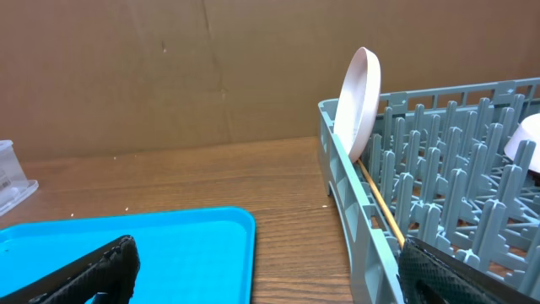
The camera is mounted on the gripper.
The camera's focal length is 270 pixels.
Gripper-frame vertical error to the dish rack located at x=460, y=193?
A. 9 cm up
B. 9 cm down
B
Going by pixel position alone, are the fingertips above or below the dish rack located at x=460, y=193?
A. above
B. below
B
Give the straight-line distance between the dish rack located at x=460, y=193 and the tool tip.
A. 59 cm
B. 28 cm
B
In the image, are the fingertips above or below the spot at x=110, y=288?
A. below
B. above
B
